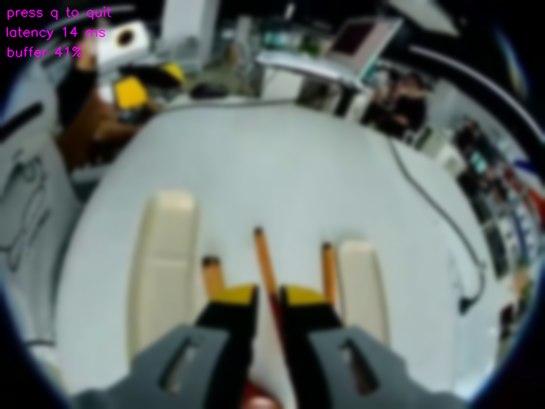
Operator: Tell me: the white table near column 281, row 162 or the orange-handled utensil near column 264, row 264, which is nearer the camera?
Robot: orange-handled utensil
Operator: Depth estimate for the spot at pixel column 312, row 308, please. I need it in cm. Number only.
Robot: 7.9
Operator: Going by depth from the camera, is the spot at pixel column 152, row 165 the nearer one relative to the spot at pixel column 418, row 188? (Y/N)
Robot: Y.
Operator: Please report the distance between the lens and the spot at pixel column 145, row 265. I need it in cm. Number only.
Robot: 12.6
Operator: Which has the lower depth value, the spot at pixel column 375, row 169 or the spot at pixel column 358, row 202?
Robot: spot at pixel column 358, row 202
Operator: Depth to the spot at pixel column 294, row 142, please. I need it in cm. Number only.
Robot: 28.9
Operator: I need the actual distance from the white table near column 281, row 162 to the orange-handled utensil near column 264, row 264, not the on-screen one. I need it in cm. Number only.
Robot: 14.7
